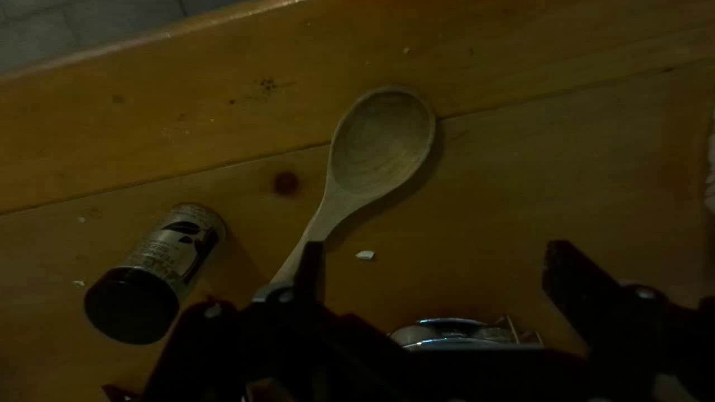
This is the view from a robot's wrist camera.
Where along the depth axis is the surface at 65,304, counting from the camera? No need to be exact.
340 mm
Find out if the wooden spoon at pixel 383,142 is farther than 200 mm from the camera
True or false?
true
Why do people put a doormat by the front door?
So people can wipe dirt off their shoes before coming inside.
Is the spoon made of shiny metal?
No, it's wooden.
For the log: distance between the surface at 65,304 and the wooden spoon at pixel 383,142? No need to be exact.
299 mm
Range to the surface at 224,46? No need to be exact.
238 mm
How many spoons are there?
There is one spoon.
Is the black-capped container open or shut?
It is shut, with its black cap on.
